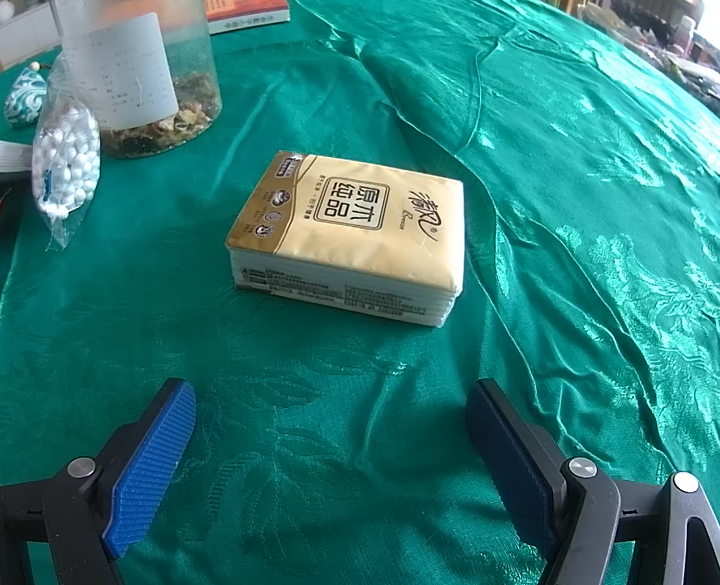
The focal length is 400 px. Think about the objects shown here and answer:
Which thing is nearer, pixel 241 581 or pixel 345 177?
pixel 241 581

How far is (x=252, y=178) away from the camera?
0.174 m

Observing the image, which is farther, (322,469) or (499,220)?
(499,220)

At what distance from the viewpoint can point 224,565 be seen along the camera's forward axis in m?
0.085

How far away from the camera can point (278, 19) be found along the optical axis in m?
0.308

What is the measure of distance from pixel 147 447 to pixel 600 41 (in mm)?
608

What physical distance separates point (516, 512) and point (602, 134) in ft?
0.821

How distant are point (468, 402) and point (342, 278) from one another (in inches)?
2.07

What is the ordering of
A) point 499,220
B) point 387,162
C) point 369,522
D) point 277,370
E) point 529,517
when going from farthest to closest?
1. point 387,162
2. point 499,220
3. point 277,370
4. point 369,522
5. point 529,517

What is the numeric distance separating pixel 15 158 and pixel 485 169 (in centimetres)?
23.9

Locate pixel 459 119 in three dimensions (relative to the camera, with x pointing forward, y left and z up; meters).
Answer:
(0.206, -0.057, 0.096)

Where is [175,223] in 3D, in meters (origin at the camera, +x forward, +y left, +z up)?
(0.156, 0.078, 0.029)

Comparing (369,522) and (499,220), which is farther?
(499,220)

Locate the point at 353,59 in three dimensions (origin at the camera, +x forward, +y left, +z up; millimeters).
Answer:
(255, 2, 168)

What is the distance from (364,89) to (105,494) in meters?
0.242

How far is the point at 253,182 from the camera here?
172mm

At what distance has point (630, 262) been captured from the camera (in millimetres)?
155

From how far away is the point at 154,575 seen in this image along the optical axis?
0.080 m

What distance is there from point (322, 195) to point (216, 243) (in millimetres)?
50

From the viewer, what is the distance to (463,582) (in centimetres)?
8.5

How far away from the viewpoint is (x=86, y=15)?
115 millimetres

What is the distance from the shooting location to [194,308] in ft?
0.435

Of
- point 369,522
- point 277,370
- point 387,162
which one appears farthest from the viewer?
point 387,162
